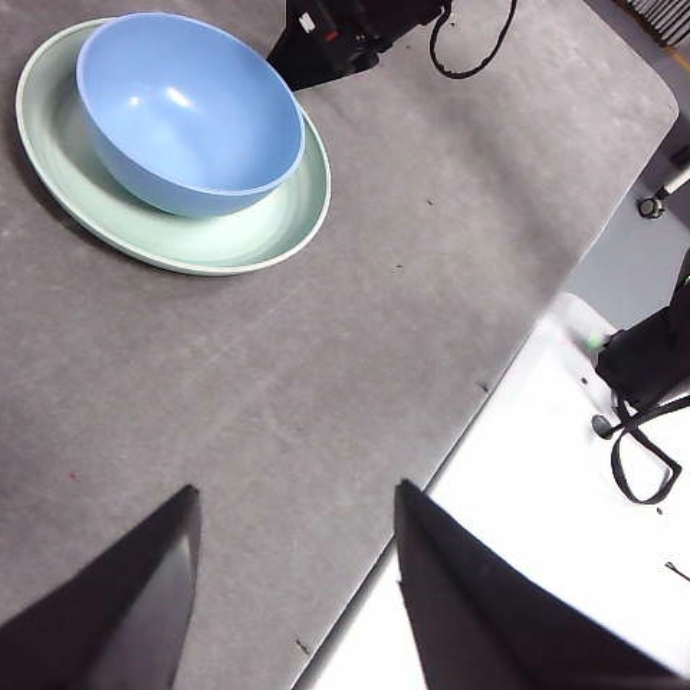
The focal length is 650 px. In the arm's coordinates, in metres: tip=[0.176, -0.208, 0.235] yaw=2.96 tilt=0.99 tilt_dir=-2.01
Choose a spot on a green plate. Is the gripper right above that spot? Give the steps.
Green plate: at (255, 237)
Where the gripper would land: (128, 662)
Error right in the picture ≈ 0.045 m
Error up in the picture ≈ 0.253 m
Picture right, in the arm's axes = (cos(yaw), sin(yaw)) = (cos(2.96), sin(2.96)) = (-0.984, 0.181)
Picture up, in the arm's axes = (-sin(yaw), cos(yaw)) = (-0.181, -0.984)
Move = error right × picture right + error up × picture up = 0.045 × (-0.984, 0.181) + 0.253 × (-0.181, -0.984) = (-0.090, -0.241) m
Target = tip + move = (0.176, -0.208) + (-0.090, -0.241) = (0.086, -0.449) m
Distance to move = √((-0.090)² + (-0.241)²) = 0.257 m
Lined up (within 0.02 m)? 0.257 ≥ 0.02, so no
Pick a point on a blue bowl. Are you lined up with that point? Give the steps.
Blue bowl: at (194, 122)
Where the gripper would land: (128, 662)
Error right in the picture ≈ -0.005 m (as if seen from straight overhead; perspective puts the point's pixel right of the landing spot)
Error up in the picture ≈ 0.333 m
Picture right, in the arm's axes = (cos(yaw), sin(yaw)) = (cos(2.96), sin(2.96)) = (-0.984, 0.181)
Picture up, in the arm's axes = (-sin(yaw), cos(yaw)) = (-0.181, -0.984)
Move = error right × picture right + error up × picture up = -0.005 × (-0.984, 0.181) + 0.333 × (-0.181, -0.984) = (-0.055, -0.329) m
Target = tip + move = (0.176, -0.208) + (-0.055, -0.329) = (0.121, -0.537) m
Distance to move = √((-0.055)² + (-0.329)²) = 0.334 m
Lined up (within 0.02 m)? 0.334 ≥ 0.02, so no
